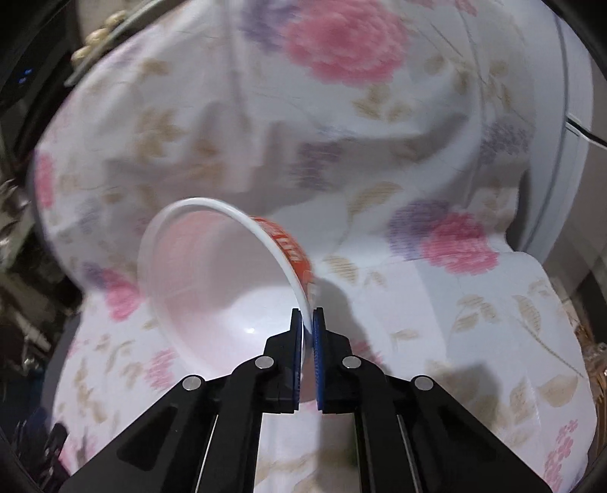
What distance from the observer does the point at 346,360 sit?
0.079 m

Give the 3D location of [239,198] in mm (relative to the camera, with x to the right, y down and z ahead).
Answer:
(-68, -61, 227)

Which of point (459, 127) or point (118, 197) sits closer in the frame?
point (459, 127)

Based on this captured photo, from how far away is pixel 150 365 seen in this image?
0.205m

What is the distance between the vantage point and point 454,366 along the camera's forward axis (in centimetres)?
14.9

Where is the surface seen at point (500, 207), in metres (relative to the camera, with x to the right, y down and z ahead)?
(0.237, -0.062, 0.206)

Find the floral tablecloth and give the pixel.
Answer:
(436, 303)

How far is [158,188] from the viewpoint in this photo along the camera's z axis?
0.679ft

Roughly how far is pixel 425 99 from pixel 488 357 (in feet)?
0.746

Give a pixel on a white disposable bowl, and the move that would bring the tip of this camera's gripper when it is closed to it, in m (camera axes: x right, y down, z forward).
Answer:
(213,288), offset (-0.069, -0.015, 0.033)

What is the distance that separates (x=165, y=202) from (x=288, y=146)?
147 millimetres

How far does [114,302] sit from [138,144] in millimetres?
286

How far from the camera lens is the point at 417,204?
0.221 m

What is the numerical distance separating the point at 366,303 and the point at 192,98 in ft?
0.842

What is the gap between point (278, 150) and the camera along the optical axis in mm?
193

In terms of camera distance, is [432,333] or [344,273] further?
[344,273]

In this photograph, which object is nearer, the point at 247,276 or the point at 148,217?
the point at 247,276

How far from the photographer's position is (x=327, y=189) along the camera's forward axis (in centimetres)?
21.9

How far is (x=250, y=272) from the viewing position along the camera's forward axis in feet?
0.529
